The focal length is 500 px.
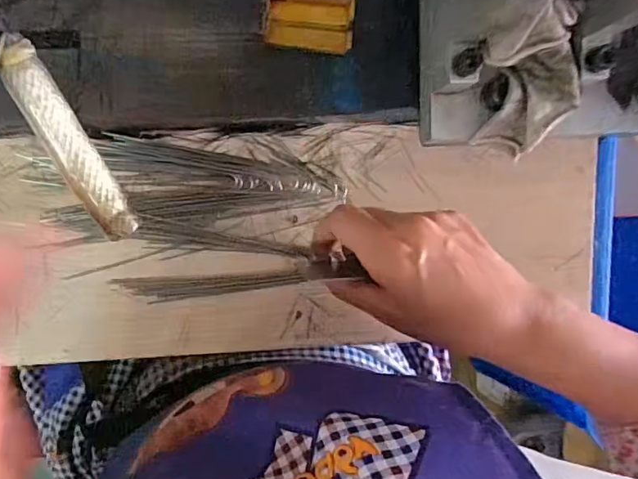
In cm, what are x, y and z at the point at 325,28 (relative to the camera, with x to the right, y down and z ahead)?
(0.2, -12.5, 31.5)

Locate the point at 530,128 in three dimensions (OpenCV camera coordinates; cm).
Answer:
(11.0, -5.8, 29.4)

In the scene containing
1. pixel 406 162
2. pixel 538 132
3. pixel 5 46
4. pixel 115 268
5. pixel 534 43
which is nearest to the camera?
pixel 5 46

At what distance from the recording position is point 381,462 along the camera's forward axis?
0.662ft

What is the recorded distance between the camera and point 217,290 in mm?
359

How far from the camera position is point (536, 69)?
29.1 centimetres

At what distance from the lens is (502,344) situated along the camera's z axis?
27.8 centimetres

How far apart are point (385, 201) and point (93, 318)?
22.8 centimetres

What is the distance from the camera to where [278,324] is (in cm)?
36.5

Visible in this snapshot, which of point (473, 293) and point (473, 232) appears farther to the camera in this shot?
point (473, 232)

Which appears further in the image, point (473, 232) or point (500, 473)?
point (473, 232)

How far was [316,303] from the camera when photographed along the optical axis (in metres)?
0.370

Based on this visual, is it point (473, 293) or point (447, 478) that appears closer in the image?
point (447, 478)

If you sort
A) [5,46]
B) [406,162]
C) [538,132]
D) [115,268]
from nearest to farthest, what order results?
[5,46], [538,132], [115,268], [406,162]

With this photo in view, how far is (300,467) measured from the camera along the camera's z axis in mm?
218

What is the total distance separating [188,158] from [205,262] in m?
0.075

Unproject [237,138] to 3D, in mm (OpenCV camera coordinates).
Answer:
(-59, -70, 353)

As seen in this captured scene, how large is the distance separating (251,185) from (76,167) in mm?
156

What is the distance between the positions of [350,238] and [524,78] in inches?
4.84

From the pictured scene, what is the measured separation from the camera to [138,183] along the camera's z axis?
339 mm

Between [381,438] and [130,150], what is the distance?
0.807 feet

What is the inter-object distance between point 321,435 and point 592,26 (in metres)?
0.247

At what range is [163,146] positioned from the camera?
1.126 feet
